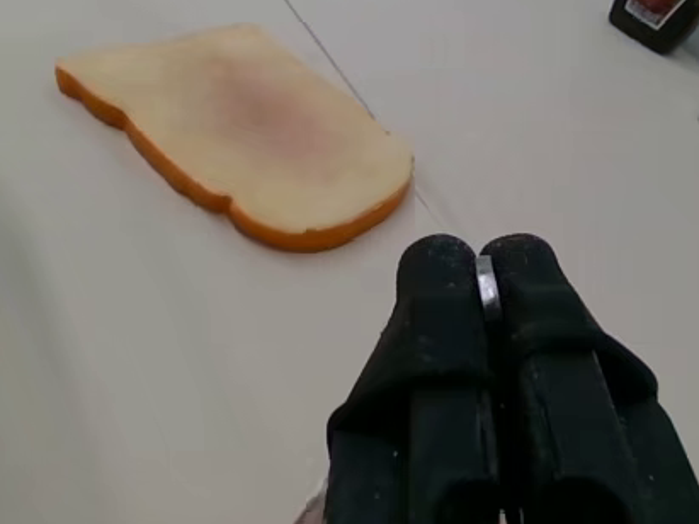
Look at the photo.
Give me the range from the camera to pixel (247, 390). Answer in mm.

About 210 mm

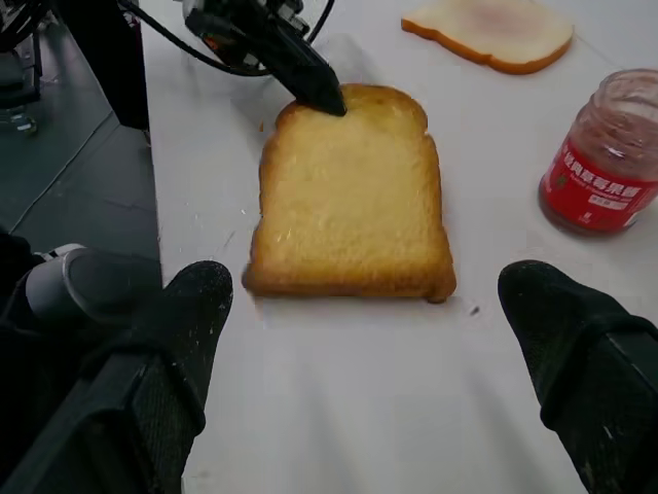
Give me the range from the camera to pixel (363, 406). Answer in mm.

About 199 mm

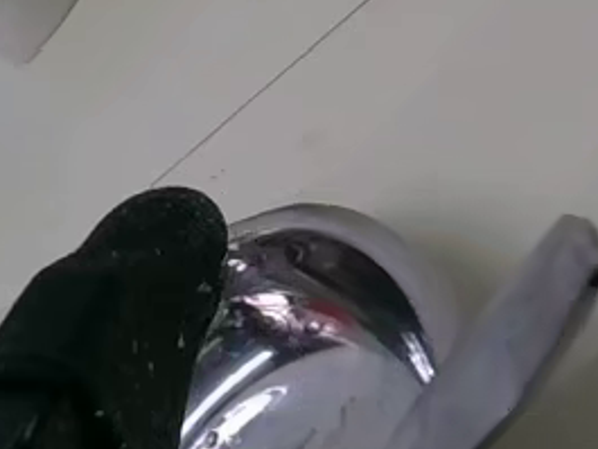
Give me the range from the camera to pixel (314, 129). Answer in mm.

About 243 mm

